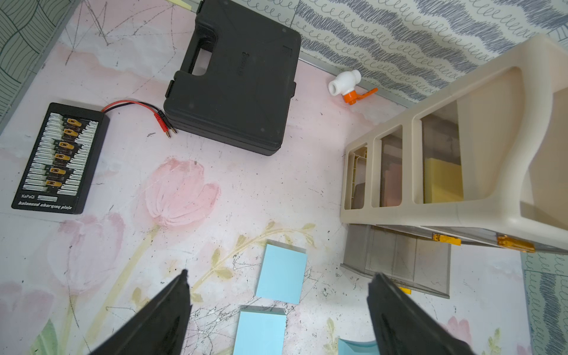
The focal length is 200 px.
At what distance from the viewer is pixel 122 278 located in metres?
0.284

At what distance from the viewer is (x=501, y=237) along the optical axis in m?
0.221

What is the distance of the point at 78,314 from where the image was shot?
263 millimetres

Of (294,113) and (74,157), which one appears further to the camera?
(294,113)

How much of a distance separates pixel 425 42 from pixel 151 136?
0.545 meters

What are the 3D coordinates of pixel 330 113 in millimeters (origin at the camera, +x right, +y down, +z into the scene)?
(113, -124, 447)

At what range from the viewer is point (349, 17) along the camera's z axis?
0.387 meters

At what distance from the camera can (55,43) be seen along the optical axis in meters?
0.318

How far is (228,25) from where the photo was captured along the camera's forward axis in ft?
1.120

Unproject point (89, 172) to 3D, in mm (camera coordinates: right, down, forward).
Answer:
(-276, 0, 287)

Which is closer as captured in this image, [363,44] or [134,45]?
[134,45]

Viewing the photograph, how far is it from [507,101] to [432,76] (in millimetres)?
354

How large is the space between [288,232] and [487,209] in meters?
0.264

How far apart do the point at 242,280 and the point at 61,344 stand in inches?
9.12

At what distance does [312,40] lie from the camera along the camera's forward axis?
446mm

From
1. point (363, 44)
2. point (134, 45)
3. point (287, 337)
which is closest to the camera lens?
point (287, 337)

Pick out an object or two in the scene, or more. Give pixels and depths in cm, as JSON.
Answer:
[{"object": "black charging board", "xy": [58, 157], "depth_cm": 27.5}, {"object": "flat black case", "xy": [234, 80], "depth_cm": 32.3}, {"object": "orange handle", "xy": [351, 98], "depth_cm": 44.7}]

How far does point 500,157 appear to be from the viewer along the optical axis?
0.594ft
